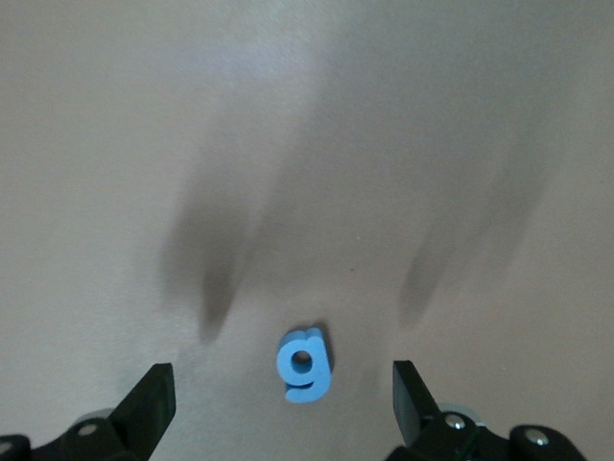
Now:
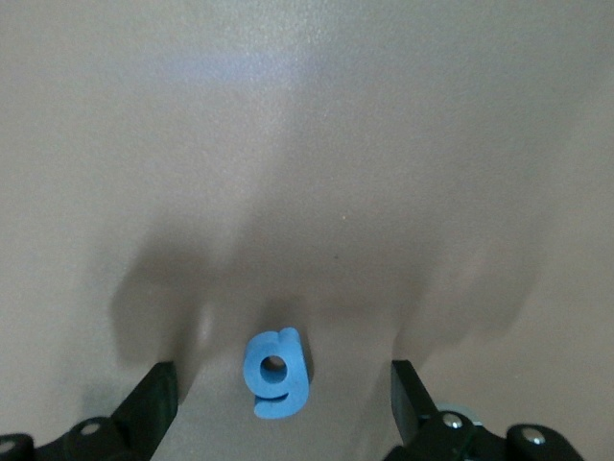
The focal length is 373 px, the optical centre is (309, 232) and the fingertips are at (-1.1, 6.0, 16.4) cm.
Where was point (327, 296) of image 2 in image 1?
[345, 302]
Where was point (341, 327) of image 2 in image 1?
[356, 328]
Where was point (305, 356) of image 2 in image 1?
[327, 351]
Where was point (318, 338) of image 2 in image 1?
[338, 336]
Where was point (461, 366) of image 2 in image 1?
[461, 363]
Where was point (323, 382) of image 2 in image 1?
[342, 373]
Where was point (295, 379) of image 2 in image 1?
[319, 370]
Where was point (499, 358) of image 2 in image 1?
[492, 356]
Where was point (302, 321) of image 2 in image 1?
[324, 322]
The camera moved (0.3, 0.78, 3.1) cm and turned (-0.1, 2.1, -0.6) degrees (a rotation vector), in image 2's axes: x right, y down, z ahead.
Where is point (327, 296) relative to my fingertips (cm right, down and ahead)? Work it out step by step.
Match in image 1: (345, 302)
Lens distortion: small
Without the rotation = (345, 302) rotated by (0.1, -2.1, 0.6) degrees = (331, 301)
Shift in y = 301 - 296 = 5 px, too small to triangulate
Depth ~ 14.5 cm
Right of the camera = (x - centre x) * depth / focal length = (327 - 309) * 14.5 / 373 = 0.7 cm
Down from the camera = (y - centre y) * depth / focal length = (296 - 232) * 14.5 / 373 = 2.5 cm
From the fingertips = (right, down, depth) - fingertips = (0.7, 2.5, 14.5) - (-1.1, 6.0, 16.4) = (1.8, -3.5, -1.9) cm
Between the fingers? no
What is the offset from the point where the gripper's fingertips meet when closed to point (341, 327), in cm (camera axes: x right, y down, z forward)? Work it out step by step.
Match in image 1: (356, 328)
Lens distortion: small
Without the rotation = (356, 328) rotated by (0.1, -2.1, 0.6) degrees = (341, 327)
Shift in x = 341 - 341 = 0 px, too small to triangulate
Depth ~ 14.8 cm
Right of the camera = (x - centre x) * depth / focal length = (341 - 309) * 14.8 / 373 = 1.3 cm
Down from the camera = (y - centre y) * depth / focal length = (327 - 232) * 14.8 / 373 = 3.8 cm
From the fingertips = (right, down, depth) - fingertips = (1.3, 3.8, 14.8) - (-1.1, 6.0, 16.4) = (2.4, -2.2, -1.6) cm
Between the fingers? no
